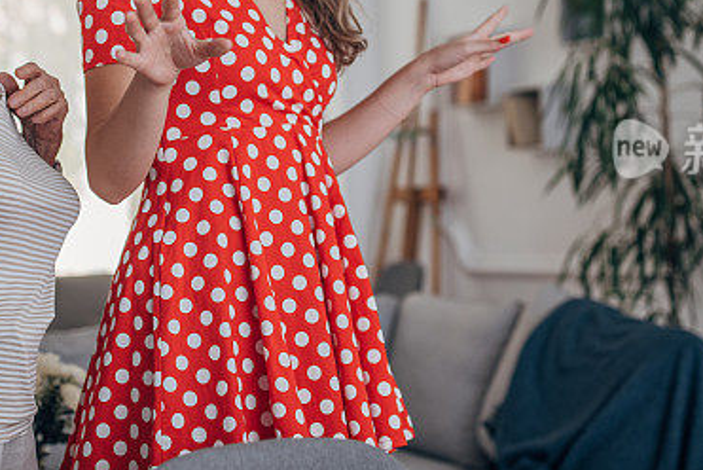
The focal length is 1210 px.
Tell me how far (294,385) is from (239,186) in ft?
0.75

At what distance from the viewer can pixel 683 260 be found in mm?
3696

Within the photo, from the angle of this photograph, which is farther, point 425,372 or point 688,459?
point 425,372

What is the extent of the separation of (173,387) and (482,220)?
384 centimetres

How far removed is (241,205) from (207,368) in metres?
0.18

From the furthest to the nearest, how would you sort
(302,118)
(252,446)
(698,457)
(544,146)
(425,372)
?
(544,146) → (425,372) → (698,457) → (302,118) → (252,446)

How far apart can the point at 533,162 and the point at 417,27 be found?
1.04 meters

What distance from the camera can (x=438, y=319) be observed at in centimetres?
391

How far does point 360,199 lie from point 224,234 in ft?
14.5

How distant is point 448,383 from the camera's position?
373 cm

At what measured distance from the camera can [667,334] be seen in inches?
125

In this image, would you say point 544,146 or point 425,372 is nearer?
point 425,372

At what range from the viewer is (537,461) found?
3.32 metres

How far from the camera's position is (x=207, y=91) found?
138 centimetres

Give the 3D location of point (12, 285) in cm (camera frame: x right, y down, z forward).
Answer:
(-33, 5, 119)

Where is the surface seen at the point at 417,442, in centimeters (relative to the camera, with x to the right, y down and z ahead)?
(20, 64, 383)

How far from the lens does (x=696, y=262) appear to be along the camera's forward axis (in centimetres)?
362

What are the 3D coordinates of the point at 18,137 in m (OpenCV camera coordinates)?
(-0.35, -0.10, 1.24)

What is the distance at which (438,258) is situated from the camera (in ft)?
17.5

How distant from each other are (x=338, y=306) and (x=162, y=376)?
0.23 m

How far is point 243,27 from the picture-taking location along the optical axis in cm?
138

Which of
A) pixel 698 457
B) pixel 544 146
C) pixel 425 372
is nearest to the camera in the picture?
pixel 698 457
